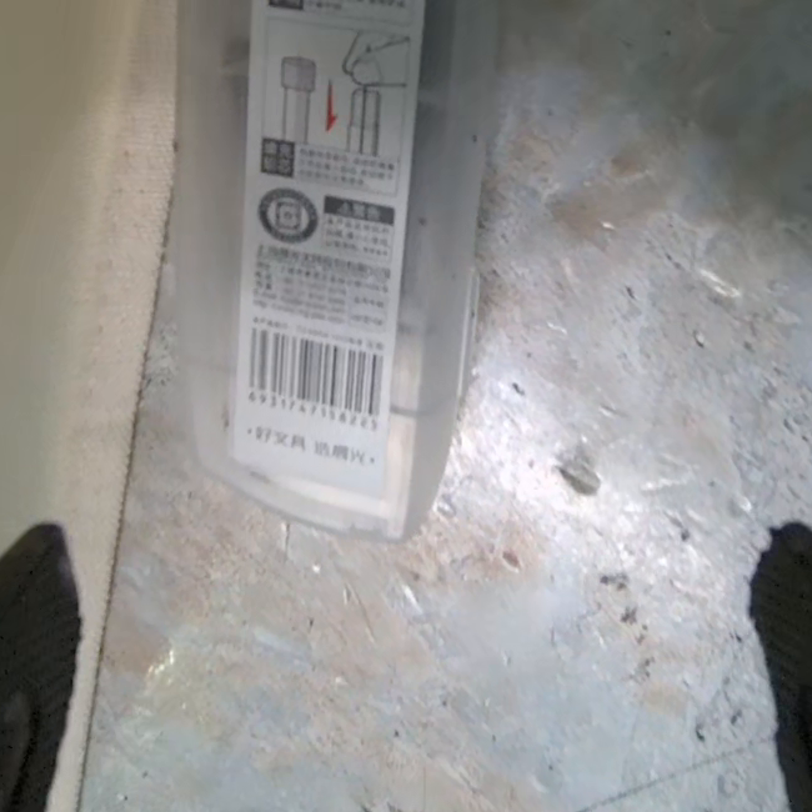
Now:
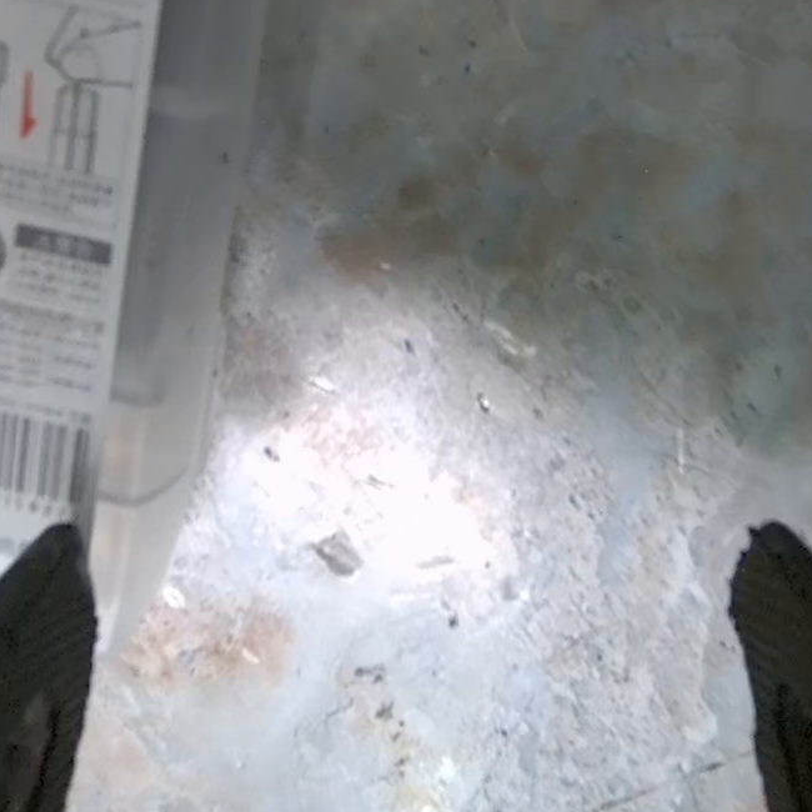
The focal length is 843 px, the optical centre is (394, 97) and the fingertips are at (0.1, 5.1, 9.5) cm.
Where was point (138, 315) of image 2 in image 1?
[414, 263]
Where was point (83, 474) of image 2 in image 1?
[377, 391]
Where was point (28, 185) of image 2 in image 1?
[332, 166]
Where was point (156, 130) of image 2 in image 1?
[423, 118]
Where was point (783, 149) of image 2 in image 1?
out of view
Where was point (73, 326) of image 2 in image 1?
[367, 273]
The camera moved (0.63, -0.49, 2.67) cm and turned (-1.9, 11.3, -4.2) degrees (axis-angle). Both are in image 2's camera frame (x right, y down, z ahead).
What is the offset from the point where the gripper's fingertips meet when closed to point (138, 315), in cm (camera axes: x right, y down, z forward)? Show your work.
Match in image 1: (414, 263)
Lens distortion: small
Without the rotation = (414, 263) rotated by (1.9, -11.3, 4.2) degrees = (235, 231)
Shift in x = 235 - 138 = 97 px
Pixels from centre = 235 - 394 = -159 px
Depth = (focal length * move right - pixels from centre * move ahead) / shift = (843 * 0.63 - (-159) * 2.67) / 97 = (531.09 - (-424.53)) / 97 = 955.62 / 97 = 9.9 cm
Right of the camera ~ -3.0 cm
Down from the camera ~ 2.4 cm
Offset = (right, down, depth) - fingertips = (-3.0, 2.4, 9.9) - (0.1, 5.1, 9.5) = (-3.1, -2.7, 0.4) cm
If I closed now, would that point be between the fingertips? no
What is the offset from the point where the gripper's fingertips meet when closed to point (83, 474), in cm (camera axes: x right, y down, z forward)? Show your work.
Match in image 1: (377, 391)
Lens distortion: small
Without the rotation = (377, 391) rotated by (1.9, -11.3, 4.2) degrees = (188, 359)
Shift in y = 359 - 474 = -115 px
Pixels from centre = 359 - 97 = 262 px
Depth = (focal length * move down - pixels from centre * move ahead) / shift = (843 * (-0.49) - 262 * 2.67) / (-115) = (-413.07 - 699.54) / (-115) = -1112.61 / (-115) = 9.7 cm
Right of the camera ~ -3.6 cm
Down from the camera ~ 4.0 cm
Offset = (right, down, depth) - fingertips = (-3.6, 4.0, 9.7) - (0.1, 5.1, 9.5) = (-3.7, -1.1, 0.2) cm
If I closed now, would that point be between the fingertips? maybe
